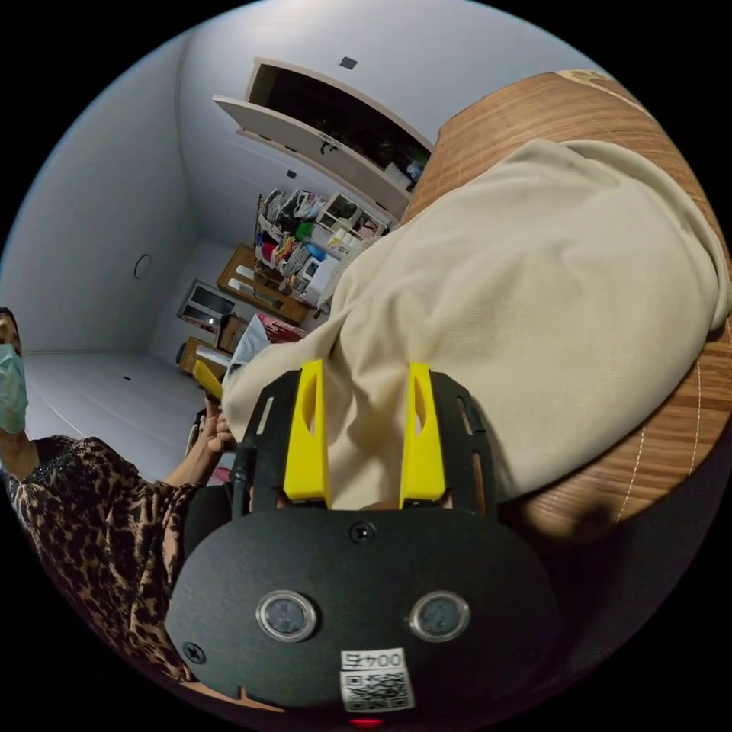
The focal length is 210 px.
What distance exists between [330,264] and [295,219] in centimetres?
74.1

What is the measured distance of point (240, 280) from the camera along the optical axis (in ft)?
12.183

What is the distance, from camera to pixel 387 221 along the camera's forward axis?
231.4cm

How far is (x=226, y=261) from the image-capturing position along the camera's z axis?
3873mm

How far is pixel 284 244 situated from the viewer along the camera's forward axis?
7.432 ft

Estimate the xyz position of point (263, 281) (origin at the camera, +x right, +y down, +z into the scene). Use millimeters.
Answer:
(-2151, -1874, 3875)

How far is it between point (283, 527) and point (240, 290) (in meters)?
4.857

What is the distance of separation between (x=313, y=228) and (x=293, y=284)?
29.80 inches

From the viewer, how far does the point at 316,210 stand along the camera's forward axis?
206.0 centimetres

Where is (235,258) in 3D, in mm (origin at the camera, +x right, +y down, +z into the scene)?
(-2761, -2370, 3586)

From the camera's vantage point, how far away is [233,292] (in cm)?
376.5

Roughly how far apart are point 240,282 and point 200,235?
197.1 centimetres

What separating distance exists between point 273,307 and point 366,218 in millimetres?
2898

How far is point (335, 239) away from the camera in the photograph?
2201mm

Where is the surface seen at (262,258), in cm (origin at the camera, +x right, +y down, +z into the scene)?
(-171.8, -187.1, 295.9)

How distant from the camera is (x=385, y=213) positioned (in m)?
2.194

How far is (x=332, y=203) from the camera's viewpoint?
203.6 centimetres

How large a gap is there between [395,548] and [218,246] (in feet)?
19.335
